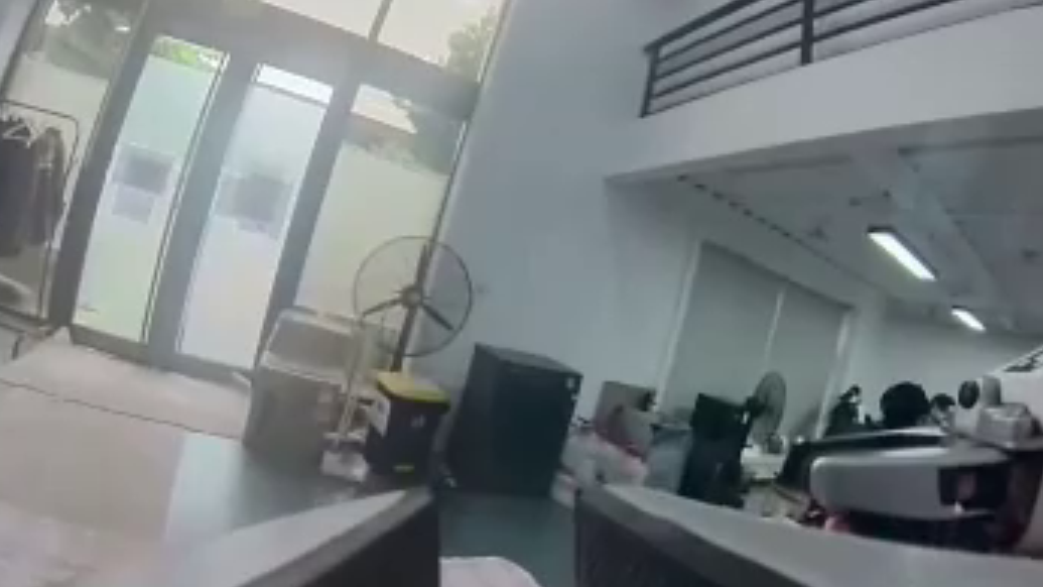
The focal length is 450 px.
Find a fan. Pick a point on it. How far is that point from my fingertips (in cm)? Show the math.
Where the fingertips would meet: at (531, 472), depth ≈ 11.0 cm
Fan: at (412, 282), depth ≈ 293.0 cm
Ahead = object depth − fingertip depth = 293.0 − 11.0 = 282.0 cm
Right of the fingertips ≈ -58.7 cm
Down from the fingertips ≈ 6.5 cm
Distance = √(ahead² + right² + down²) = √(282.0² + (-58.7)² + 6.5²) = 288.1 cm
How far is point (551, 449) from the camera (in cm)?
276.3
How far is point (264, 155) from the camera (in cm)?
299.7
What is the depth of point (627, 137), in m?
3.539
